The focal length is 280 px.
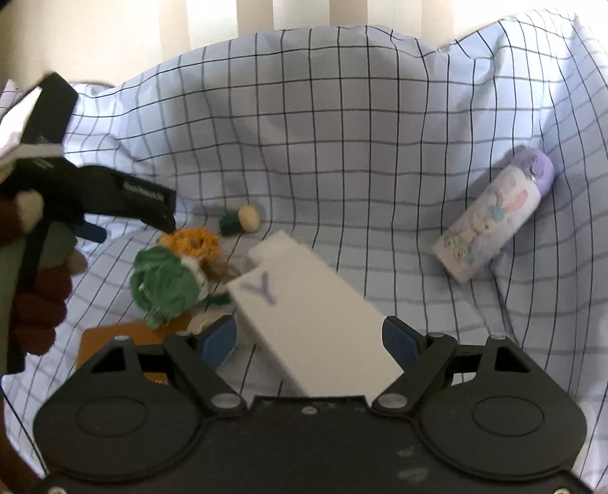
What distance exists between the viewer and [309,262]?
0.869 feet

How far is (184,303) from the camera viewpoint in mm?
240

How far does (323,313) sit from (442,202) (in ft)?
0.70

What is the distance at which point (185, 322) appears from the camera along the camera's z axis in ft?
0.82

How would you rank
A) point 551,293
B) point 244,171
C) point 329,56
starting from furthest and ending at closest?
point 244,171
point 329,56
point 551,293

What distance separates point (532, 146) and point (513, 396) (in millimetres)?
353

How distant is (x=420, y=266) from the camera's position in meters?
0.33

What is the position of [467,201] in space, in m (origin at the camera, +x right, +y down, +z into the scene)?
(0.194, -0.062, 0.312)

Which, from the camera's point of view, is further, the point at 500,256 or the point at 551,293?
the point at 500,256

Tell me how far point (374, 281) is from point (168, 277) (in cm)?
21.5

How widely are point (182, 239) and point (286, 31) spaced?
11.04 inches

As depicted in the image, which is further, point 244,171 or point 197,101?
point 244,171

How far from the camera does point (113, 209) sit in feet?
0.52

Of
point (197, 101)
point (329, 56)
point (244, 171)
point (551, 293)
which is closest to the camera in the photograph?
point (551, 293)

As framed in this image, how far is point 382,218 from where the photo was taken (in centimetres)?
36.3

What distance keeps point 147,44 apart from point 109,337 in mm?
405

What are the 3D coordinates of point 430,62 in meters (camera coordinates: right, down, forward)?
(0.135, -0.215, 0.250)

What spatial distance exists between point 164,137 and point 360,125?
252mm

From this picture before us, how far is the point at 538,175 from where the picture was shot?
0.750 feet

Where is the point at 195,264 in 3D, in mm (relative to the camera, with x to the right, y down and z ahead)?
(-117, 14, 271)

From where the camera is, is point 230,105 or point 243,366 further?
point 230,105

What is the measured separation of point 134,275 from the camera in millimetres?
231

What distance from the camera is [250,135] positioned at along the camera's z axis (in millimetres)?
323
